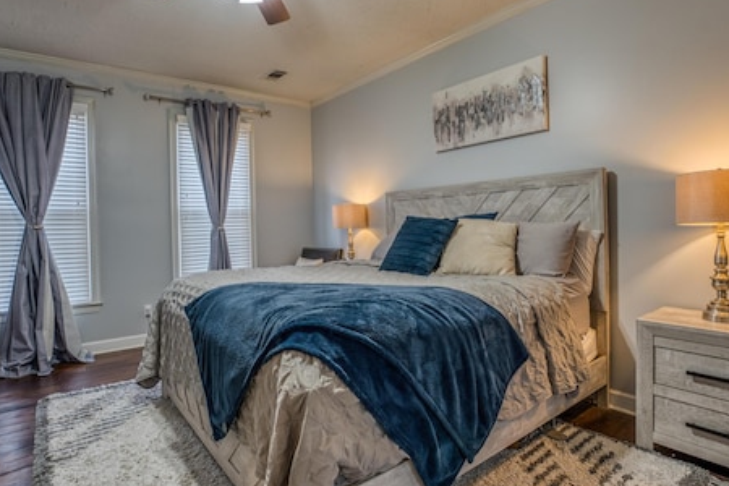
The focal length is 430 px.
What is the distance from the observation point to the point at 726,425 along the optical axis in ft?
6.20

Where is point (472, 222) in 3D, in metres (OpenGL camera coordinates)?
(0.73, 0.15, -2.94)

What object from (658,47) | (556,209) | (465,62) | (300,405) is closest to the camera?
(300,405)

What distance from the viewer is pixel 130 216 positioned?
13.6 feet

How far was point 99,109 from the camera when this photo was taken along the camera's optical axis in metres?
3.93

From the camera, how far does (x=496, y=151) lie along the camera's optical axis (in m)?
3.25

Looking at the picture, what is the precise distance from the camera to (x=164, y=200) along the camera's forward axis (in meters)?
4.32

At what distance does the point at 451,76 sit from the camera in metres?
3.54

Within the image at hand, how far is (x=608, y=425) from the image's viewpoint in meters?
2.43

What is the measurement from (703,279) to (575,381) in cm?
88

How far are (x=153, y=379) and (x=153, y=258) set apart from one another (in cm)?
188

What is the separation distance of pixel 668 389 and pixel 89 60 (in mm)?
4805

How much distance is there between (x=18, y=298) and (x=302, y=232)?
2.78 m

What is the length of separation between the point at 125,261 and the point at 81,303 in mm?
507

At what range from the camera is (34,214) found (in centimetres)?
357

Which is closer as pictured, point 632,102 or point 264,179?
point 632,102

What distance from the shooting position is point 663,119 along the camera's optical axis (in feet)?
7.88

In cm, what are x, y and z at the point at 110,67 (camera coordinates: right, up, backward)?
(-236, 165, -392)

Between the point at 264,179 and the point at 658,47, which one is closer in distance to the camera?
the point at 658,47

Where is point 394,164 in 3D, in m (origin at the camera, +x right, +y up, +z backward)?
(0.29, 0.77, -4.16)

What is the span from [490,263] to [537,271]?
27cm

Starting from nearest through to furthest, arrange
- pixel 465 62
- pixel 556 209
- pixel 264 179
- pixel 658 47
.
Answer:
pixel 658 47 → pixel 556 209 → pixel 465 62 → pixel 264 179

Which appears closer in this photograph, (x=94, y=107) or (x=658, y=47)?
(x=658, y=47)
